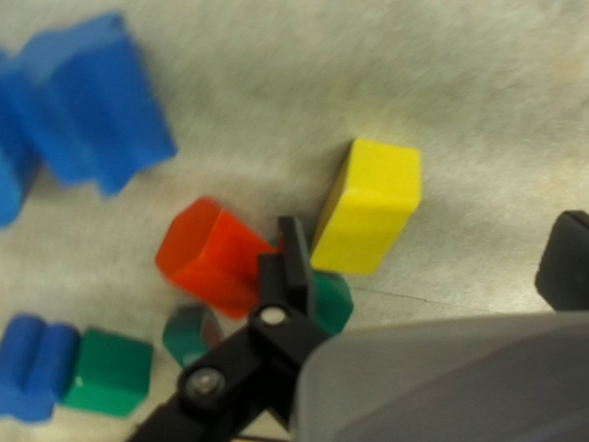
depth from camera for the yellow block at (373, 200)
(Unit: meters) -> Approximately 0.155 m
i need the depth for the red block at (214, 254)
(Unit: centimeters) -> Approximately 16.6 cm
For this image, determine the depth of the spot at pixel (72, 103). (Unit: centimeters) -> Approximately 12.4 cm
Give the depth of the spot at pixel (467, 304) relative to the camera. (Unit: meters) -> Approximately 0.273 m
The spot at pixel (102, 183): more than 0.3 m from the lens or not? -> No
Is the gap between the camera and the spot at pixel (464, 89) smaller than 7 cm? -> No
